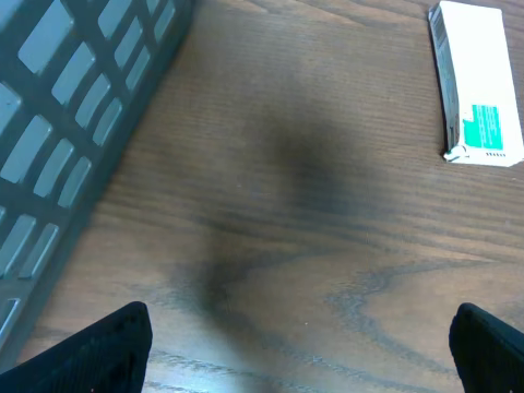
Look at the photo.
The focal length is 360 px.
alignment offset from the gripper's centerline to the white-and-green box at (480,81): 13 cm right / 4 cm up
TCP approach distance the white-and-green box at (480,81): 19 cm
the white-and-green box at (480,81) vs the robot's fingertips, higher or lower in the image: higher
